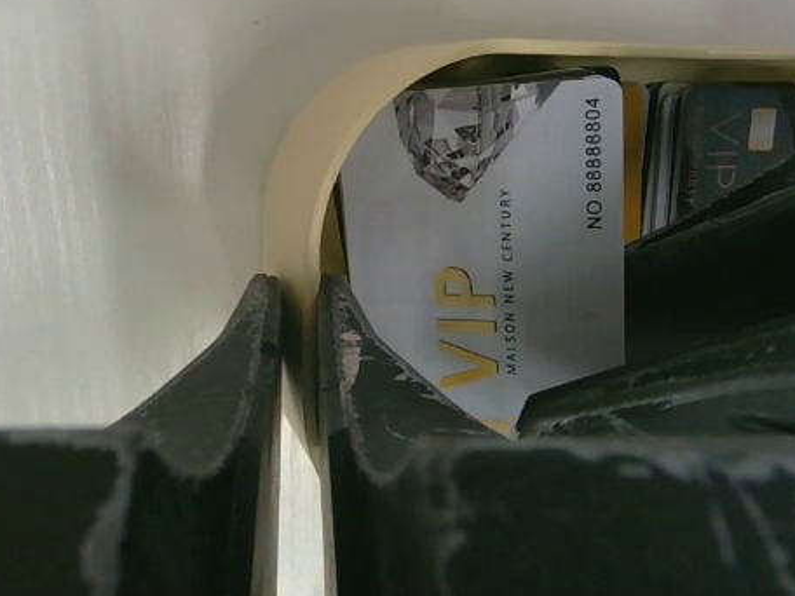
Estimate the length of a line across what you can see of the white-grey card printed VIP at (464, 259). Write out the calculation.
Actual size: about 5.3 cm
Edge pixels: (350, 270), (620, 246)
Apparent size = sqrt((620 - 350)^2 + (270 - 246)^2) = 271 px
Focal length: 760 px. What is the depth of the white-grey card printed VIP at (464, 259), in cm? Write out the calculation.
Depth = focal length * actual size / apparent size = 760 * 5.3 / 271 = 14.9 cm
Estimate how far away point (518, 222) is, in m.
0.146
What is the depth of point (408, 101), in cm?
14.6
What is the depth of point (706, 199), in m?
0.172
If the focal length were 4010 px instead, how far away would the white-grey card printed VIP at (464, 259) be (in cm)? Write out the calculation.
Depth = focal length * actual size / apparent size = 4010 * 5.3 / 271 = 78.4 cm
